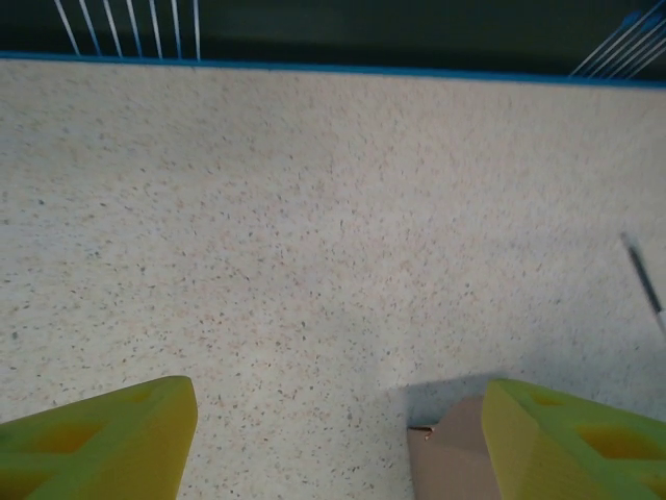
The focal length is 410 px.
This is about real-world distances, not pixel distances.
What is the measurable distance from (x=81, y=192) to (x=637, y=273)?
58.4cm

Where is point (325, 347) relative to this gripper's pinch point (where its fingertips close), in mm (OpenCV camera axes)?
(-8, 49, 251)

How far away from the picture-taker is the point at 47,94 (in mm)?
353

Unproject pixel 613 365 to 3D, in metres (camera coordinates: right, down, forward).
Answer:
(0.291, 0.120, 0.416)

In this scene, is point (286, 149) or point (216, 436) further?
point (286, 149)

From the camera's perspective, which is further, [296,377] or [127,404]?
[296,377]

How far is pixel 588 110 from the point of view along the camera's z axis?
0.542 meters

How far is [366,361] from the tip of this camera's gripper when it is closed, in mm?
266

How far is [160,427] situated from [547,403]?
7.4 cm

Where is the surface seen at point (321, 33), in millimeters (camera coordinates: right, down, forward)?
(-13, -228, 427)

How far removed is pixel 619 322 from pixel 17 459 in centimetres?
52.4

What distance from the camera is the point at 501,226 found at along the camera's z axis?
43.7 cm

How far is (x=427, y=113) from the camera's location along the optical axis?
0.463 meters

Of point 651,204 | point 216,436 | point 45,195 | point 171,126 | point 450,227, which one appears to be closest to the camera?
point 216,436

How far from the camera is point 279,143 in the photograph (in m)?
0.399

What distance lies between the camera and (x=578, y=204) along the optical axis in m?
0.479

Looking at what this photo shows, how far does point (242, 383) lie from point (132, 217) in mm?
165

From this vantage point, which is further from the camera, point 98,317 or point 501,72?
point 501,72

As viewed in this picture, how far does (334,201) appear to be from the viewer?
39.3 cm

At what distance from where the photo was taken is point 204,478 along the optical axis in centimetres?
29.0

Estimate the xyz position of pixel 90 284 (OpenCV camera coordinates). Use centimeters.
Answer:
(-18.9, 2.8, 31.2)

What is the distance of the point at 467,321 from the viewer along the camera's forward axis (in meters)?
0.389

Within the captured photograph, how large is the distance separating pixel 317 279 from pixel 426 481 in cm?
17.9

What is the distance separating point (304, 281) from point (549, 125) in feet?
1.268

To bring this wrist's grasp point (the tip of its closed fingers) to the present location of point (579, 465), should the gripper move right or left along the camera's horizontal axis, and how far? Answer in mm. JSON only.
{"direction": "right", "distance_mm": 34}

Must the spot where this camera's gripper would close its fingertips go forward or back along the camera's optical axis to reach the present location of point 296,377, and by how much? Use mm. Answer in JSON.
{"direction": "forward", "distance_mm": 237}

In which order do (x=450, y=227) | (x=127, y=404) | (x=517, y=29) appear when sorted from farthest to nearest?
(x=517, y=29) → (x=450, y=227) → (x=127, y=404)
